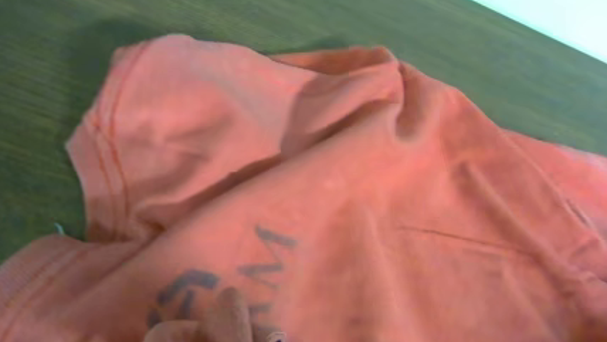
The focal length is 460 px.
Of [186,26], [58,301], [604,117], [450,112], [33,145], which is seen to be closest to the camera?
[58,301]

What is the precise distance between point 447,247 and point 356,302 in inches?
2.93

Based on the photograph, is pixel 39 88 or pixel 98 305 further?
pixel 39 88

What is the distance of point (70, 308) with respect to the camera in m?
0.181

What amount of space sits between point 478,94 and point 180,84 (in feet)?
0.729

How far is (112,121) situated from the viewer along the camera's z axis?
215 millimetres

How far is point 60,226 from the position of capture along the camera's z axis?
0.204 meters

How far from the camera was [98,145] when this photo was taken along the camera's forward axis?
21.4 centimetres

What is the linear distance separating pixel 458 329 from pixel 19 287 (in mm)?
225

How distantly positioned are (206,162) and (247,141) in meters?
0.025

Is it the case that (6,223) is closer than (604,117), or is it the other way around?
(6,223)

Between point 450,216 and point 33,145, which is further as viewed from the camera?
point 450,216

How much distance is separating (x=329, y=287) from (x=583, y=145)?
0.248 m

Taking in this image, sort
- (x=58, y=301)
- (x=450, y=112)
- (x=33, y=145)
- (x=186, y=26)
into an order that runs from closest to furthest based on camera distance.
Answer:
(x=58, y=301) < (x=33, y=145) < (x=186, y=26) < (x=450, y=112)

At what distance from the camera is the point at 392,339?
234 millimetres

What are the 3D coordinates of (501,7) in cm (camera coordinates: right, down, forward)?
(15.9, -13.2, 39.8)

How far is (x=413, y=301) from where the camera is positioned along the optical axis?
10.10 inches

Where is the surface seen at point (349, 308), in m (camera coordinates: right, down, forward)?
(0.023, 0.071, 0.237)

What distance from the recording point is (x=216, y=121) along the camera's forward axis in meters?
0.234

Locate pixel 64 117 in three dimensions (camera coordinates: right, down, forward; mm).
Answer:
(-122, -28, 227)

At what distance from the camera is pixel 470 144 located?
0.302 m

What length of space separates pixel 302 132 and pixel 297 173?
0.027 m

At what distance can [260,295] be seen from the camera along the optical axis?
0.719ft
